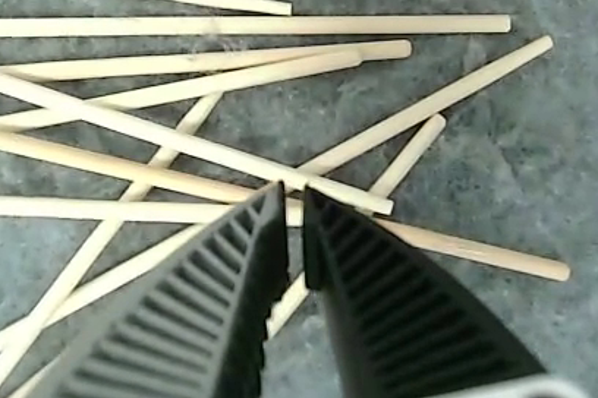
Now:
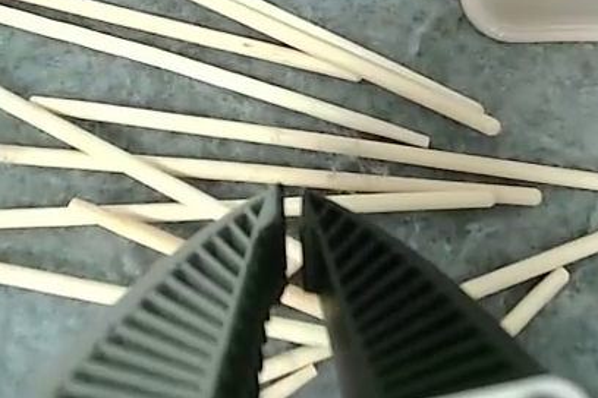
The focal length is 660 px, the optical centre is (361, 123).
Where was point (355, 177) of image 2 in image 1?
[219, 56]
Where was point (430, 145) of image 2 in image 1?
[293, 12]
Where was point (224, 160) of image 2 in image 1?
[86, 58]
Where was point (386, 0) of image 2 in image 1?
out of view
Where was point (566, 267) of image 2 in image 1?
[442, 113]
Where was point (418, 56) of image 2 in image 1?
out of view
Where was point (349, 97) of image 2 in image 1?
out of view
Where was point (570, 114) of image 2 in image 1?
out of view
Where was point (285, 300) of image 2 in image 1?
[169, 186]
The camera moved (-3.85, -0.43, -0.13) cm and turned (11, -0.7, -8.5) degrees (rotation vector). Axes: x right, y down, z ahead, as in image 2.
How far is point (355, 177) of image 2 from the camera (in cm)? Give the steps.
In image 1: (219, 56)
Lens distortion: small
With the camera's turn undone = (219, 56) rotated by (-11, 0.7, 8.5) degrees = (230, 163)
Shift in x = 230 - 355 = -125 px
Pixels from centre = 230 - 361 = -131 px
Depth = (focal length × move right - pixels from centre × move ahead) / shift = (660 × (-3.85) - (-131) × (-0.13)) / (-125) = (-2541 - 17.03) / (-125) = -2558.03 / (-125) = 20.5 cm
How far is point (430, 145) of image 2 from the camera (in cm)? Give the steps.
In image 1: (293, 12)
Lens distortion: small
With the camera's turn undone = (293, 12) rotated by (-11, 0.7, 8.5) degrees = (310, 131)
Shift in x = 310 - 430 = -120 px
Pixels from centre = 310 - 361 = -51 px
Depth = (focal length × move right - pixels from centre × move ahead) / shift = (660 × (-3.85) - (-51) × (-0.13)) / (-120) = (-2541 - 6.63) / (-120) = -2547.63 / (-120) = 21.2 cm
